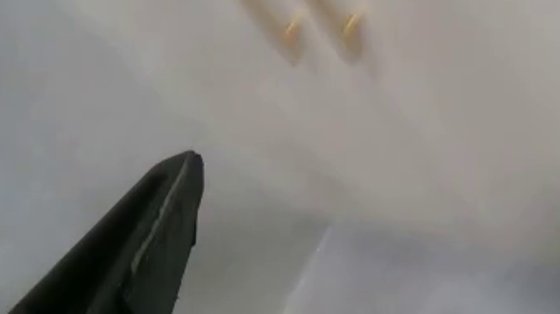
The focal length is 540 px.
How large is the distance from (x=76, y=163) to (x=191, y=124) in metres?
0.192

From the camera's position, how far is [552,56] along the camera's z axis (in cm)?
39.7

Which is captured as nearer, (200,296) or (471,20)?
(471,20)

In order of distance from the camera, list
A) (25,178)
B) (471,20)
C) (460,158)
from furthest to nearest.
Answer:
1. (25,178)
2. (460,158)
3. (471,20)

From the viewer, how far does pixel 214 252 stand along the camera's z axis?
1.032 meters

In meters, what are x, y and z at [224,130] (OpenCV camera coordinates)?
(-0.089, -0.043, 0.945)

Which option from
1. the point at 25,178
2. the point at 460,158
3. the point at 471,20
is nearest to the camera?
the point at 471,20

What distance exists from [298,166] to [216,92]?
181 mm

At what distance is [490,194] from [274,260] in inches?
22.61

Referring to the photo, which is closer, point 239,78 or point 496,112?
point 496,112

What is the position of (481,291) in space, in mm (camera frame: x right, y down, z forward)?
(354, 239, 910)

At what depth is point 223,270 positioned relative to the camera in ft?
3.424

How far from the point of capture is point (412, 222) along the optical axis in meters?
0.841

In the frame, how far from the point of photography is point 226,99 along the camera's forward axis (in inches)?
32.54

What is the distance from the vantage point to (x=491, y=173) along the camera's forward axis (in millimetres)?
586

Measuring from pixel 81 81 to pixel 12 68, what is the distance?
8.7 centimetres

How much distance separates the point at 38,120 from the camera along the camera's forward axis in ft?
2.764

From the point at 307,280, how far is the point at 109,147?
19.70 inches

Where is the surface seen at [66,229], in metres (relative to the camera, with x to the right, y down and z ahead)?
(-0.315, 0.111, 0.875)

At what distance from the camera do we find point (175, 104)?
0.947 m

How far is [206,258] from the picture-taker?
1024mm

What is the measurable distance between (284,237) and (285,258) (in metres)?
0.047
